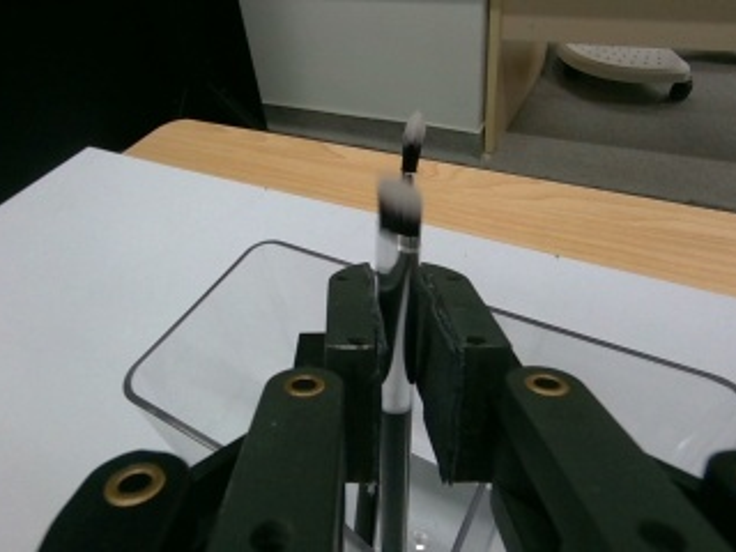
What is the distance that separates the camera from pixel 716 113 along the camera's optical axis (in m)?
1.483

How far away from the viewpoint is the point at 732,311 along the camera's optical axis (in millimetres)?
238

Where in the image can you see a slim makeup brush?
[396, 219]

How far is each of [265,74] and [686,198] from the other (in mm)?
1244

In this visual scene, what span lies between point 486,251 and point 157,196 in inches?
9.56

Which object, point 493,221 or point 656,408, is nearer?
point 656,408

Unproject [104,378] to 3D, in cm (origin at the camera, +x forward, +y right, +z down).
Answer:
(25.1, -13.5, 5.3)

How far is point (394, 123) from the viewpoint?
1.509 meters

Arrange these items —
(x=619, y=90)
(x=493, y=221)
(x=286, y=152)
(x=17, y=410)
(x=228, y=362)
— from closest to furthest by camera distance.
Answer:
(x=228, y=362) < (x=17, y=410) < (x=493, y=221) < (x=286, y=152) < (x=619, y=90)

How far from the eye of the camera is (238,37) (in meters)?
1.335

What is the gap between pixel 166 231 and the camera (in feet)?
1.103

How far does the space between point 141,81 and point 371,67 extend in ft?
2.119

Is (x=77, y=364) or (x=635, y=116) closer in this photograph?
(x=77, y=364)

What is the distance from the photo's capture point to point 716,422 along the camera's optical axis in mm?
105

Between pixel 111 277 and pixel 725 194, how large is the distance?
140.2 centimetres

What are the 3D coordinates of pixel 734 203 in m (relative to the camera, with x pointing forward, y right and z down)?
(1.213, 0.872, -0.173)

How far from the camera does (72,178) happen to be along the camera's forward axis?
0.402 meters

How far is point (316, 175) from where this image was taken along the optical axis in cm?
39.8
